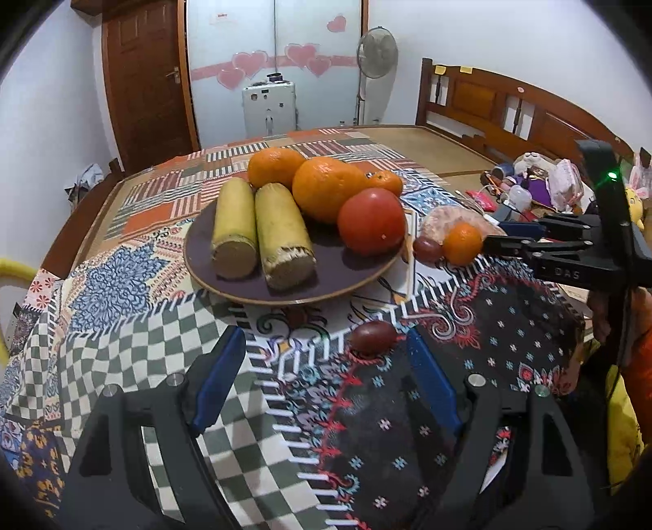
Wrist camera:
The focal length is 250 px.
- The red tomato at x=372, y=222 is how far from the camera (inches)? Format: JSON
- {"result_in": 6.3}
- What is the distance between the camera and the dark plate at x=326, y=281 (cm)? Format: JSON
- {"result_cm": 17.0}
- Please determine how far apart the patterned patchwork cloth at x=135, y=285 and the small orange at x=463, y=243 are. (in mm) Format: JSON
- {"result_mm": 296}
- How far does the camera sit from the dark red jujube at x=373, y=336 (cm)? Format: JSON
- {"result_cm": 13.6}
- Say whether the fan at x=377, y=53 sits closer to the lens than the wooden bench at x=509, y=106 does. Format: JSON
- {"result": false}
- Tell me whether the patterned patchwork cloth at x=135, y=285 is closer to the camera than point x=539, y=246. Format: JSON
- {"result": false}
